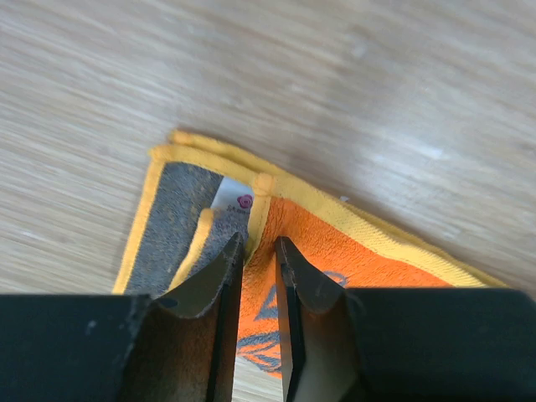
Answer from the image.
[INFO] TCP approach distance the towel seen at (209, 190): 0.035 m.
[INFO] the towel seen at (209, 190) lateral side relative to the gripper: Left.
